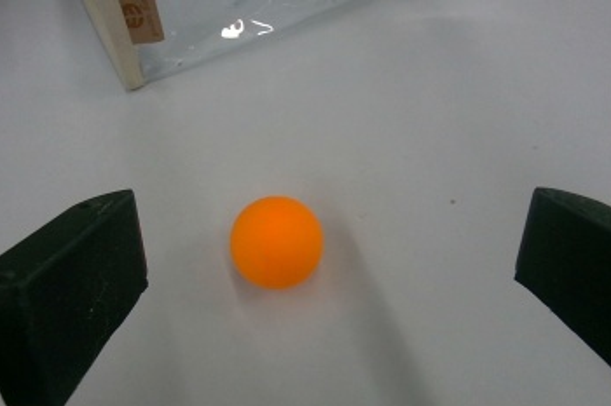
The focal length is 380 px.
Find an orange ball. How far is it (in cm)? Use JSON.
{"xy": [276, 243], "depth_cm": 15.0}
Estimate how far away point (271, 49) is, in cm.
24.0
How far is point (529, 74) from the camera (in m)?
0.23
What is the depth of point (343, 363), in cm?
16.2
